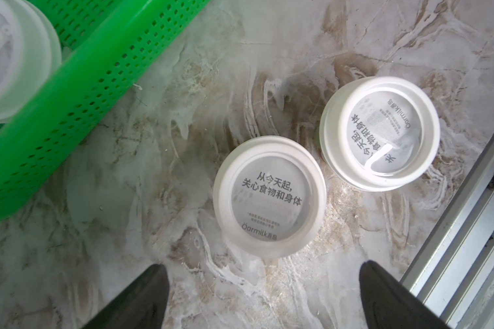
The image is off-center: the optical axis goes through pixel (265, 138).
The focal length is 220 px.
Prompt: Using camera axes x right, y down, z forward, what displacement in centimetres would take the gripper's fingertips to the yogurt cup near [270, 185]?
Response: 0.4, -2.8, 4.2

